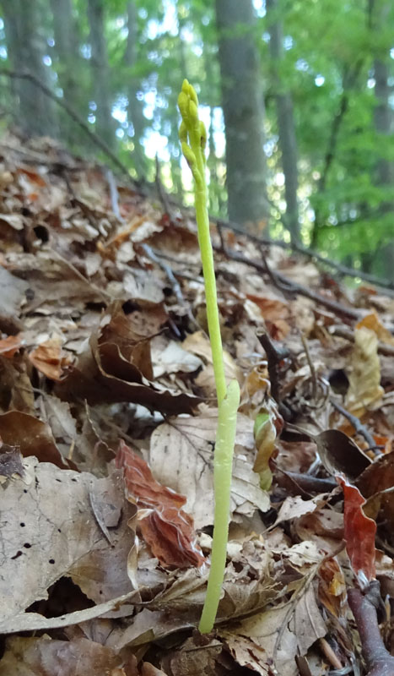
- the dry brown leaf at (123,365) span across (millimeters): 40
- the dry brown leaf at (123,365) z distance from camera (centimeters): 24.5
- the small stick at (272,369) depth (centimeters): 25.6
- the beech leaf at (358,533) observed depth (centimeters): 20.3
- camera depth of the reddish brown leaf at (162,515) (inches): 8.0
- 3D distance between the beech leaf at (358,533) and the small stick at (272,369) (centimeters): 7.5
